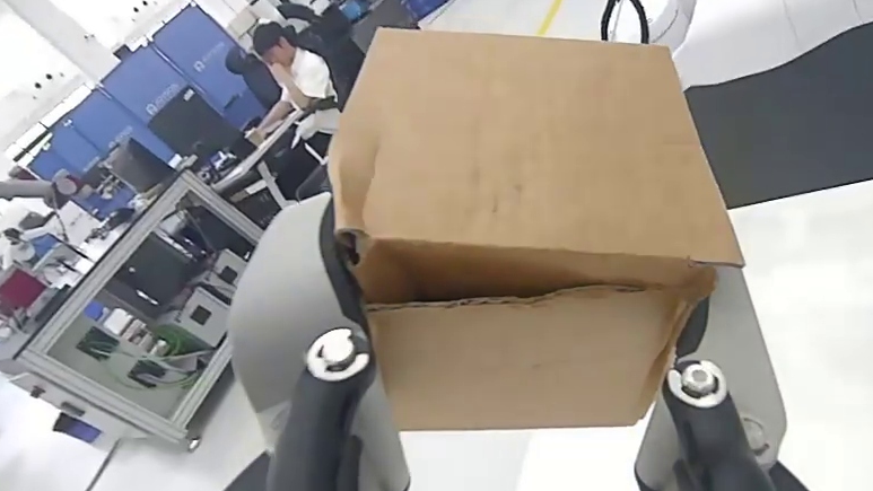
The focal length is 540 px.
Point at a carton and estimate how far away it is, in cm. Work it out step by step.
Pixel: (525, 187)
Edge pixels: (336, 233), (731, 225)
Span in pixels = sqrt((731 - 336)**2 + (233 - 225)**2) = 395 px
Physical span ~ 7.4 cm
Depth = focal length * physical span / span in pixels = 540 * 7.4 / 395 = 10.1 cm
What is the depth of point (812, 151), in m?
1.29
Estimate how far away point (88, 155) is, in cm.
533.3
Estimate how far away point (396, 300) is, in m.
0.11
